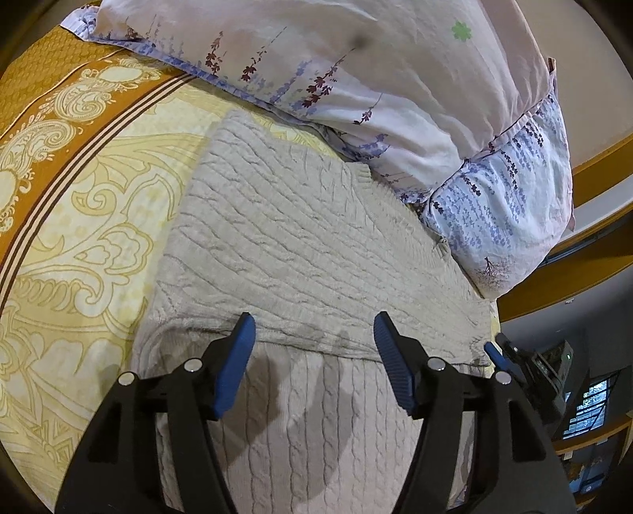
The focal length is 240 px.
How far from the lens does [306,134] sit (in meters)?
0.229

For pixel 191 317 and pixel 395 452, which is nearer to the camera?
pixel 191 317

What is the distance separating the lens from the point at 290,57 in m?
0.153

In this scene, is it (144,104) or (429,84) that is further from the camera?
(429,84)

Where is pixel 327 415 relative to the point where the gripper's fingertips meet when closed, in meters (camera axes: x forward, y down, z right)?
(0.004, 0.068, 0.008)

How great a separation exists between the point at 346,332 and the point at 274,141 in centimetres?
15.9

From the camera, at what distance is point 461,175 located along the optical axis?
309mm

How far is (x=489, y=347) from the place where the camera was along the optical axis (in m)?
0.296

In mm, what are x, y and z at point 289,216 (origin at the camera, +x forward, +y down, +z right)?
(171, -30, -19)

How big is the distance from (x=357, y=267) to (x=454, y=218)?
221 millimetres

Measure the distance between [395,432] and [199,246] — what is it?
210mm

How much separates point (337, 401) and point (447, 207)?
308 mm

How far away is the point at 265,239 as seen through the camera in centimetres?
14.9

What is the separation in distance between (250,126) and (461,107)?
23.5cm

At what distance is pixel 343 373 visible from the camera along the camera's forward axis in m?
0.156

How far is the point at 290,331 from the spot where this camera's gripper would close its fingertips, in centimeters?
1.9

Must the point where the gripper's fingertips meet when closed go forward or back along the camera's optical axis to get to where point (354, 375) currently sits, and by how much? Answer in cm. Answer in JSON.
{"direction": "forward", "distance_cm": 3.1}

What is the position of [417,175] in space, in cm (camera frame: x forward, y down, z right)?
(26.9, -10.2, 12.6)

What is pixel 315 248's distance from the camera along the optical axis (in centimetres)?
17.9

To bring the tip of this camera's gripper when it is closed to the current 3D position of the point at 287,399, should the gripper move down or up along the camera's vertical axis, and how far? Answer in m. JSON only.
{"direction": "down", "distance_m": 0.047}

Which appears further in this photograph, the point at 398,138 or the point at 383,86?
the point at 398,138

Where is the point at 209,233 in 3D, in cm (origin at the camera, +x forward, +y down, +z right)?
(12.0, -1.3, -5.6)

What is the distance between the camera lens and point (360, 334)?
17.5 cm

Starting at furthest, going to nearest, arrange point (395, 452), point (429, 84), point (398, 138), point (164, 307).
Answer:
point (398, 138)
point (429, 84)
point (395, 452)
point (164, 307)

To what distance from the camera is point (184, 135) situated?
148 mm

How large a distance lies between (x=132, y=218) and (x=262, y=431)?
138mm

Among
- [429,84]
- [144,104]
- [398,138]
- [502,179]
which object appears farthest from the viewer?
[502,179]
